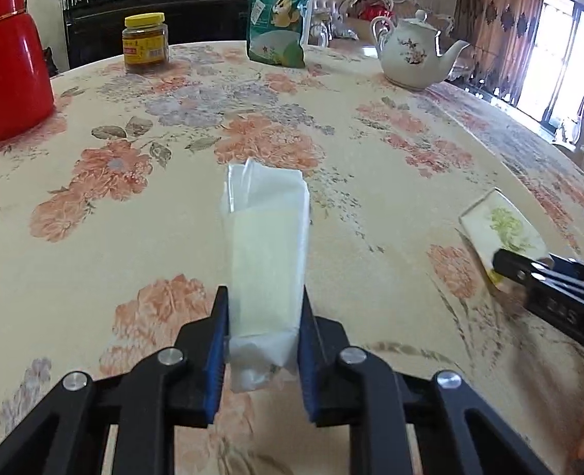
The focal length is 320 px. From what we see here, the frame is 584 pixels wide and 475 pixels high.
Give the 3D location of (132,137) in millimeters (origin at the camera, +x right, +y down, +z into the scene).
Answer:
(-175, -110, 309)

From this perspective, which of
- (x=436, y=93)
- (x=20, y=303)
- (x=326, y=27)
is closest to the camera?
(x=20, y=303)

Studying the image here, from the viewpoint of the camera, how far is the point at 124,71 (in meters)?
0.481

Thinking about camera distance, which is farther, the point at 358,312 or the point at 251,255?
the point at 358,312

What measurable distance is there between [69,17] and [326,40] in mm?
1842

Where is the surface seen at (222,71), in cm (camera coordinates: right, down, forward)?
(-11.7, -28.9, 49.2)

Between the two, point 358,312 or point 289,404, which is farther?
point 358,312

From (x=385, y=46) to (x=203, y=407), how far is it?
2.234ft

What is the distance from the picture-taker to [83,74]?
1.544 feet

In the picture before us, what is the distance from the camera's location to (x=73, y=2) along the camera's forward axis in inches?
47.29

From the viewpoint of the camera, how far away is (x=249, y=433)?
0.134 meters

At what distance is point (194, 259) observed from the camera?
20.7cm

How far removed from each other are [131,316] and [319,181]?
19.4 cm

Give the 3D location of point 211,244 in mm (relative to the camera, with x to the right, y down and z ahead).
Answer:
(-56, 5, 218)

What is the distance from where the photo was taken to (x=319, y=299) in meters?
0.199

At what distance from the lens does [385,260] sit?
23.0 centimetres

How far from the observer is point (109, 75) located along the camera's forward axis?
0.462 metres

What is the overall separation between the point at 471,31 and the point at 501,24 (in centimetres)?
60.2

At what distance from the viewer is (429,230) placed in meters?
0.261

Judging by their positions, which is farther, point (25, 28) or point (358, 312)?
point (25, 28)

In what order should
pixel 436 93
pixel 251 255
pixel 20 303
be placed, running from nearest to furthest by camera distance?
pixel 251 255 → pixel 20 303 → pixel 436 93

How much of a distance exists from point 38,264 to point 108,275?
6.1cm

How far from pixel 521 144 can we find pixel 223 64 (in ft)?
1.963
